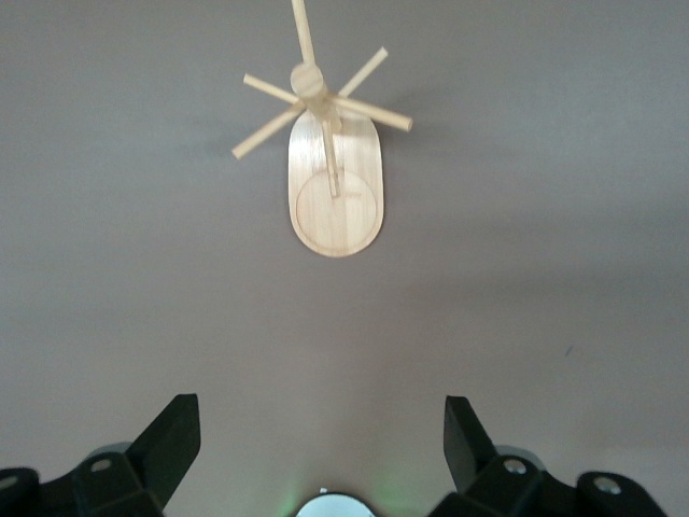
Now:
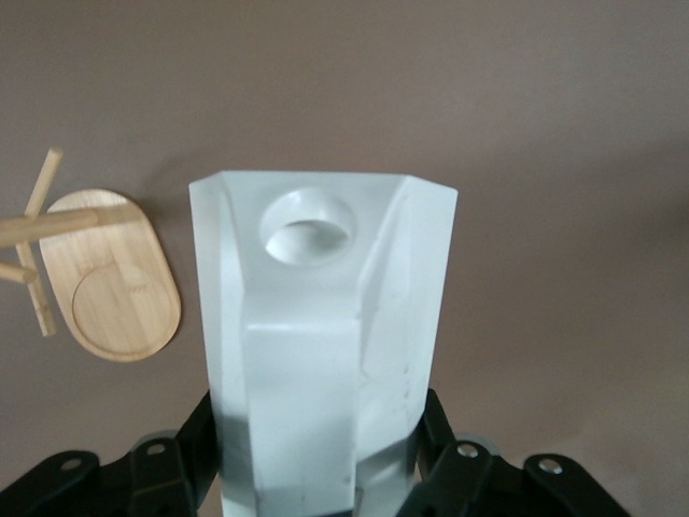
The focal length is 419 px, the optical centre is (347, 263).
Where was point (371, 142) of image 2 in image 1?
[588, 114]
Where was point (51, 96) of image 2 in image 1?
[333, 18]
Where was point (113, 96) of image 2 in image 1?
[381, 27]
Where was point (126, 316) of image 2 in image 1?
[337, 216]
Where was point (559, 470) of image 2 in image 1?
on the gripper
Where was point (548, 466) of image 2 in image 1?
on the gripper
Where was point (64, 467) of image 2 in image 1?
on the gripper
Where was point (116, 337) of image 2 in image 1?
[323, 233]
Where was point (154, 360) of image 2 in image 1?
[345, 261]
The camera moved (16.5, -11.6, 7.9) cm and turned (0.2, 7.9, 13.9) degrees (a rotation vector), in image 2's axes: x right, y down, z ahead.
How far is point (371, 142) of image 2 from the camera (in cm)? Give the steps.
Match in image 1: (588, 114)
Lens distortion: small
Corrected for the turn = (588, 114) rotated by (-0.2, -7.9, -13.9) degrees = (478, 81)
Parallax in x = 478 - 371 = 107 px
Pixels from centre = 478 - 347 = 131 px
Depth = (focal length · move right - pixels from centre · move ahead) / parallax = (419 · 16.5 - 131 · 7.9) / 107 = (6913.5 - 1034.9) / 107 = 5878.6 / 107 = 54.9 cm
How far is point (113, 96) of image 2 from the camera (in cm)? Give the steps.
Match in image 1: (381, 27)
Lens distortion: small
Corrected for the turn = (381, 27) rotated by (-0.2, -7.9, -13.9) degrees = (266, 33)
Parallax in x = 266 - 113 = 153 px
Pixels from centre = 266 - 347 = -81 px
Depth = (focal length · move right - pixels from centre · move ahead) / parallax = (419 · 16.5 - (-81) · 7.9) / 153 = (6913.5 - (-639.9)) / 153 = 7553.4 / 153 = 49.4 cm
